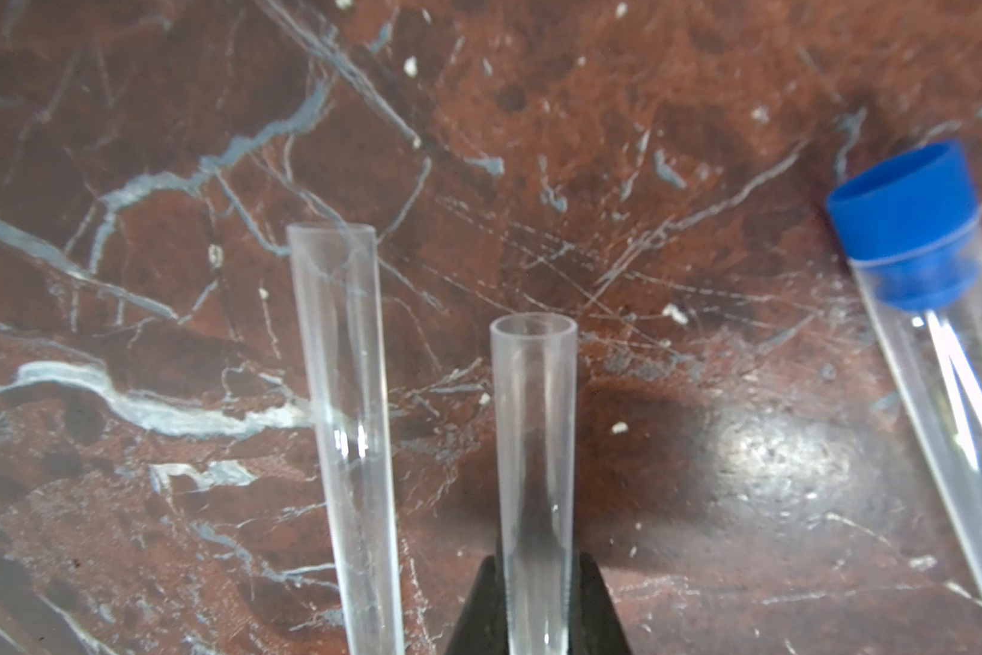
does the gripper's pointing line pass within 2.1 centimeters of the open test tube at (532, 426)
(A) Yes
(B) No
B
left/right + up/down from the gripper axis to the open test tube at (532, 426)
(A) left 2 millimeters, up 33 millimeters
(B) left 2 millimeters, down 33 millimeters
A
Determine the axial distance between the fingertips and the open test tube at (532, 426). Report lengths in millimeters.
10 millimeters.
